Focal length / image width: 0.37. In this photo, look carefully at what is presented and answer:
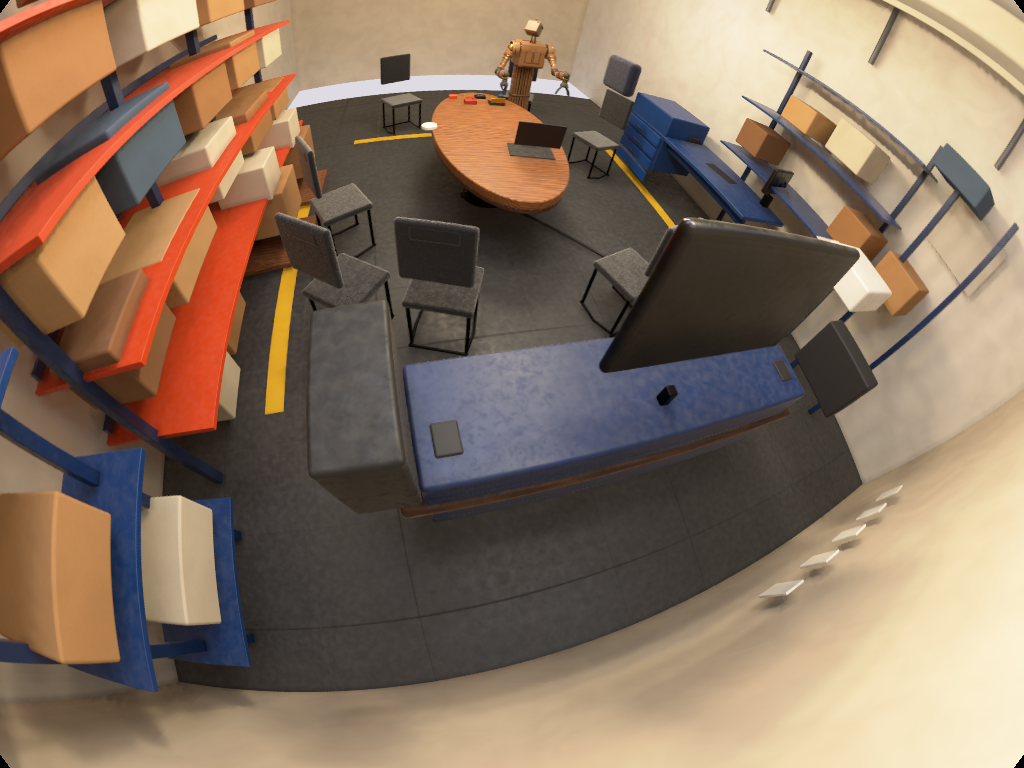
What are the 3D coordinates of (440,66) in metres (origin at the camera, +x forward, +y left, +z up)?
(5.954, 1.501, 6.667)

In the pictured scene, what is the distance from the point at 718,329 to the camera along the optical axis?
102.2 cm

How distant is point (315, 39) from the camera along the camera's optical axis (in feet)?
14.911

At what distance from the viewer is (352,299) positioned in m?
2.202

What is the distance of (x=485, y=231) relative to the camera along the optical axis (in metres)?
3.435

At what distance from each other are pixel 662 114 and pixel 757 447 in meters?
3.735

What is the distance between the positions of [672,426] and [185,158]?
3.047 m

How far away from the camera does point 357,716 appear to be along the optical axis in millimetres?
1112

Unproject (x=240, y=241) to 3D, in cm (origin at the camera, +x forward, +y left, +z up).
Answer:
(205.6, 189.1, 99.3)

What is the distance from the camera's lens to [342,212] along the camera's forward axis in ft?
8.604

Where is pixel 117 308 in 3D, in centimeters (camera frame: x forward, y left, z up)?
(92.3, 159.5, 30.5)

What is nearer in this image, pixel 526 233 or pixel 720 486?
pixel 720 486

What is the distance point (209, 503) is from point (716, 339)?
2335mm

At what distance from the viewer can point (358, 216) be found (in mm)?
3356

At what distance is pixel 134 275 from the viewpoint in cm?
101.0

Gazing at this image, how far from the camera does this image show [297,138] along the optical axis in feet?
6.929

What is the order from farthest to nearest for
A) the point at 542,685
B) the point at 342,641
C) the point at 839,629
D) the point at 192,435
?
the point at 192,435, the point at 342,641, the point at 542,685, the point at 839,629

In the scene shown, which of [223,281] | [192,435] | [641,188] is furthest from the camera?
[641,188]

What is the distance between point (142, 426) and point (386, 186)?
3.437 m

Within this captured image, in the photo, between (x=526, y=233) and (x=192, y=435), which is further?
(x=526, y=233)

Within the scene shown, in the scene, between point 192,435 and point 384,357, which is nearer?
point 384,357

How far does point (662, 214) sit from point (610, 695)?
15.445 feet

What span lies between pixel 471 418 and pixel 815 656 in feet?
4.516
